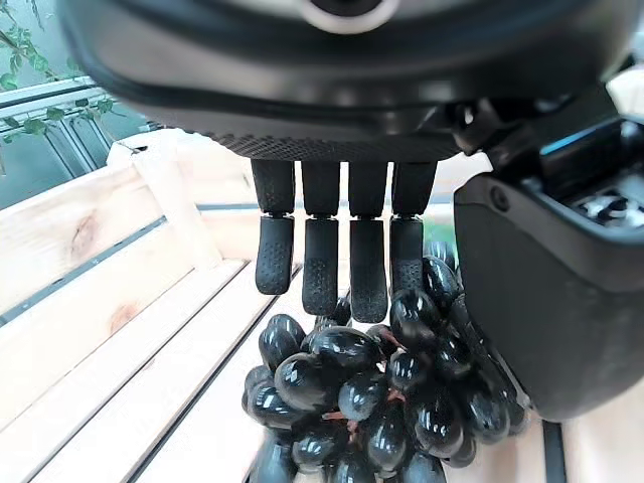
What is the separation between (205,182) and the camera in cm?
30.7

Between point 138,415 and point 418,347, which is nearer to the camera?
point 418,347

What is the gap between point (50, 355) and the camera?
229mm

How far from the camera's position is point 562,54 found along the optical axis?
0.144ft

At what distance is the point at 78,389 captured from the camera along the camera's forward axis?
0.224 m

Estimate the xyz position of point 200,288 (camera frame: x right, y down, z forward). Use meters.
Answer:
(-0.134, 0.035, 0.297)

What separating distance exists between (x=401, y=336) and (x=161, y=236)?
0.916 ft

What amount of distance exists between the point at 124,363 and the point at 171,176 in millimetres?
174

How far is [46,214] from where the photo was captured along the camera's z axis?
231mm

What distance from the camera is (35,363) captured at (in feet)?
0.727

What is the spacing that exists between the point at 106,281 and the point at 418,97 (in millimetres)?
303

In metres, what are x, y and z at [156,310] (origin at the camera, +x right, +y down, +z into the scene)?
(-0.168, 0.054, 0.283)

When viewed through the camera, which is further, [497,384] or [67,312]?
[67,312]

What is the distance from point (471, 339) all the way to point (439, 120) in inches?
2.57

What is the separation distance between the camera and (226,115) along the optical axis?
0.054 metres

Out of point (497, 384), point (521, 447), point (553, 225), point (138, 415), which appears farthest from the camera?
point (138, 415)

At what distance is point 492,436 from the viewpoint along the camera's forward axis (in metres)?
0.089

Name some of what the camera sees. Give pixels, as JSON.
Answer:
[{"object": "black grapes", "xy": [377, 393]}]
